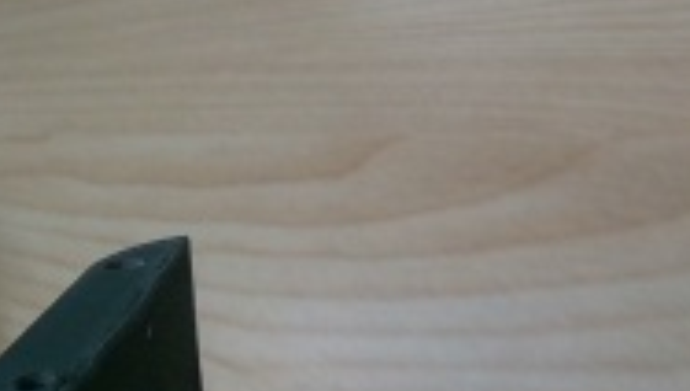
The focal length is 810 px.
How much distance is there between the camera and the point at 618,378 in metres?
0.14

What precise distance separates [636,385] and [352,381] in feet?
0.18

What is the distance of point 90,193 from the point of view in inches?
9.70

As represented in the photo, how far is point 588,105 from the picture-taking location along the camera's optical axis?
0.587 ft

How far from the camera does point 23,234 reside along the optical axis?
0.25 metres

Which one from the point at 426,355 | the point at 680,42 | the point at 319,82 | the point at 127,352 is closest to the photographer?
the point at 127,352

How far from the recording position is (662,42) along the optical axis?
7.12 inches

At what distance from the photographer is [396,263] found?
0.576 feet

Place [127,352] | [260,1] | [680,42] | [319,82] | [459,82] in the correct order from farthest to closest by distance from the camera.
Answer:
[260,1]
[319,82]
[459,82]
[680,42]
[127,352]

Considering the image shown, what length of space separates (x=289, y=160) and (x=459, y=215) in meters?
0.06

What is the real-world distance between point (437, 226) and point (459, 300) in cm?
2.1

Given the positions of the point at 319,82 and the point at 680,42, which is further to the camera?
the point at 319,82

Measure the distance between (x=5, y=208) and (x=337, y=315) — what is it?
140 mm

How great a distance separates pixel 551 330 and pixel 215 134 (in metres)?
0.12

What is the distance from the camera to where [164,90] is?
26.4 cm

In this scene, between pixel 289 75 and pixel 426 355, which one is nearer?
pixel 426 355

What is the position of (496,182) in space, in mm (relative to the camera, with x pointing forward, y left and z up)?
(177, -34, 3)

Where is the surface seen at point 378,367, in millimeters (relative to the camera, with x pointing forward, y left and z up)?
(161, -7, -35)

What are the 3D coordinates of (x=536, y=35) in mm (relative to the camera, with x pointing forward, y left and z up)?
(201, -49, 40)

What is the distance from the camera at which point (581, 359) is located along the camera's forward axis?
5.58 inches

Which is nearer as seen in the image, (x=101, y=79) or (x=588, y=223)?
(x=588, y=223)

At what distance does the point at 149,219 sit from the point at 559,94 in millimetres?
115

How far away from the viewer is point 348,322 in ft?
0.56
